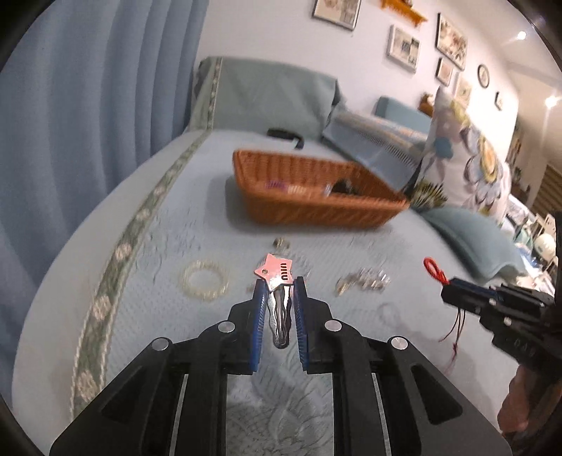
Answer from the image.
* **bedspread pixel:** 140,315
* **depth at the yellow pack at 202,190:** No yellow pack in this image
